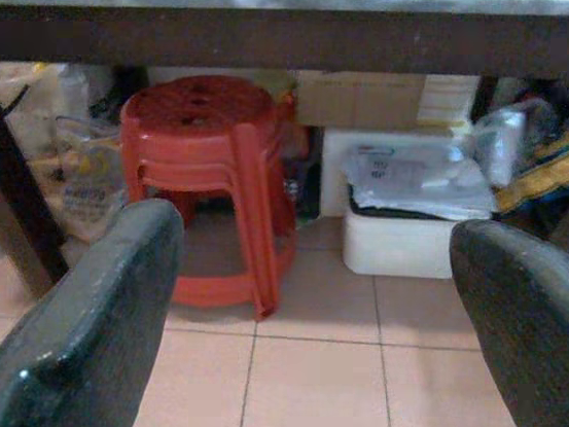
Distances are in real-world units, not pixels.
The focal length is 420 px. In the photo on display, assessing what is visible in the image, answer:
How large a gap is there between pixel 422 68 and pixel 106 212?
866 millimetres

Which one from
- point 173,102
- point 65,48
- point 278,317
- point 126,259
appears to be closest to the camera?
point 126,259

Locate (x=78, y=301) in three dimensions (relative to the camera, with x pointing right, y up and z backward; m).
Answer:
(-0.031, -0.013, -0.062)

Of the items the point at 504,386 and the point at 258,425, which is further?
the point at 258,425

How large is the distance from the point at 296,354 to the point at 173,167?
0.490 meters

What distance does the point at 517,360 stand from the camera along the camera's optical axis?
0.075 meters

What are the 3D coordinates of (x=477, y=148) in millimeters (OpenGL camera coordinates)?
(492, 165, -1036)

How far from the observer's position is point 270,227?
837 mm

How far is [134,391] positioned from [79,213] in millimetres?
1132

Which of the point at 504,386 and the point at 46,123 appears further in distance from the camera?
the point at 46,123

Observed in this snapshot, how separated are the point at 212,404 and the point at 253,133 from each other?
54.8 centimetres

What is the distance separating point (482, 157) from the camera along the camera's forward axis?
1016mm

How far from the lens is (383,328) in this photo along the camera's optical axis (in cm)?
96.7

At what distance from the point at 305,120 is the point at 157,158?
449mm

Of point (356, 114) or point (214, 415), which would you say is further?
point (356, 114)

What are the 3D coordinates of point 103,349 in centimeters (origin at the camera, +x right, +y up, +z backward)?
(-2.7, -2.0, -6.2)

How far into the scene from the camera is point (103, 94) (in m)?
1.104

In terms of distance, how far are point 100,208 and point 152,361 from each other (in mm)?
1084

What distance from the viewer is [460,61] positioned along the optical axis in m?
0.486

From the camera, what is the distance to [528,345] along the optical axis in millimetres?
72

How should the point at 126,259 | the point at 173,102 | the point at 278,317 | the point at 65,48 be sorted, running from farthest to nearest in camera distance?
the point at 278,317 > the point at 173,102 > the point at 65,48 > the point at 126,259

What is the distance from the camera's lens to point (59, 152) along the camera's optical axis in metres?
1.049

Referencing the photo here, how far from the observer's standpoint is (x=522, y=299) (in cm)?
7.3
